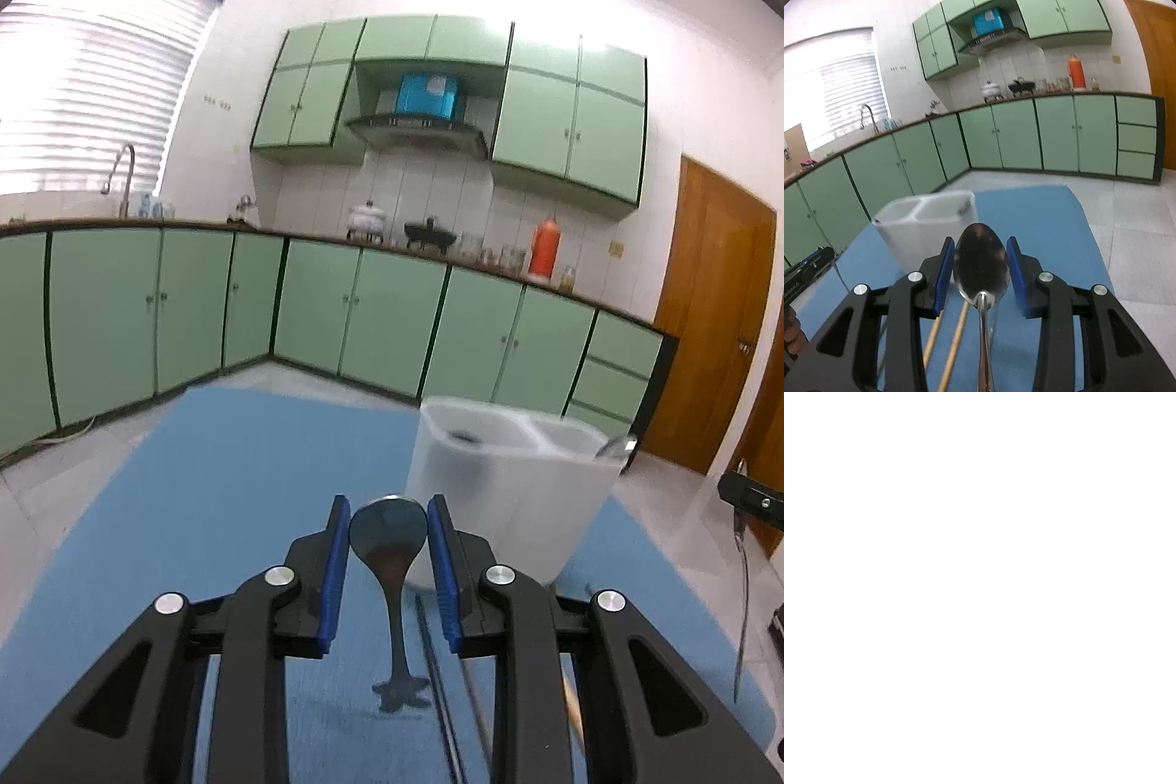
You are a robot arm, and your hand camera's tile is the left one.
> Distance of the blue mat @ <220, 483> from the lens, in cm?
I'd say 29.5 cm.
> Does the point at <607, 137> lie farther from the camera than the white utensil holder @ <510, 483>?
Yep
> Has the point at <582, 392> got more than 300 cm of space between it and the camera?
Nope
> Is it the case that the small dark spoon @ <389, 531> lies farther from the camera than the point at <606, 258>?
Nope
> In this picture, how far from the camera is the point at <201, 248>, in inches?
The point at <201, 248> sits about 53.4 in away.
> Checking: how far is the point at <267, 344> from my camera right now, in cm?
It's roughly 210.0 cm from the lens.
